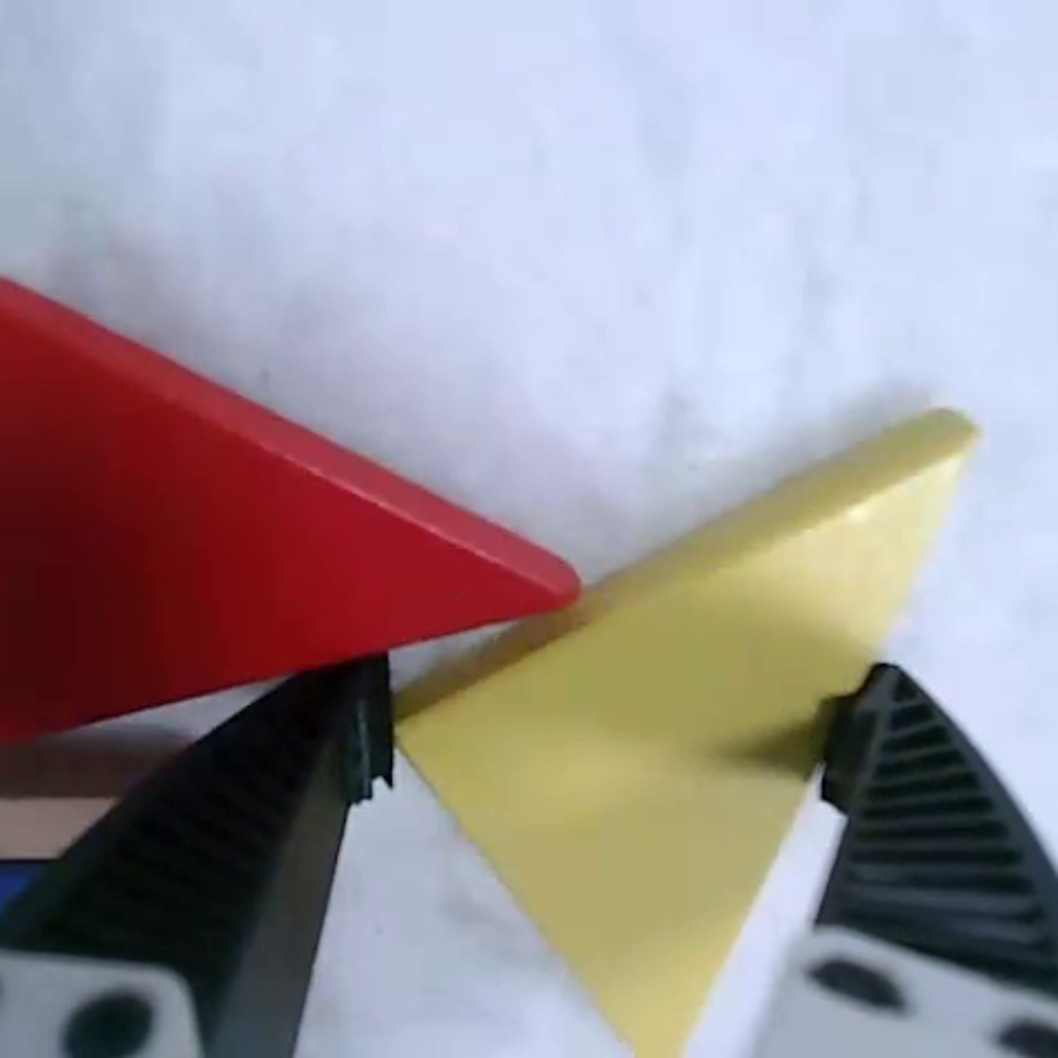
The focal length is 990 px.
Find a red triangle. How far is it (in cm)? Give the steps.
Pixel: (111, 538)
Opposite edges: (103, 330), (195, 693)
Apparent size = sqrt((195 - 103)**2 + (693 - 330)**2) = 374 px
Physical size ~ 4.1 cm
Distance = focal length * physical size / apparent size = 990 * 4.1 / 374 = 10.9 cm
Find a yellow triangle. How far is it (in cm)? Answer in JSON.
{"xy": [622, 750], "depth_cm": 11.9}
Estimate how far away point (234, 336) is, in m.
0.107
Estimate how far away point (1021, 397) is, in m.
0.107
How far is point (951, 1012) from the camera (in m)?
0.071
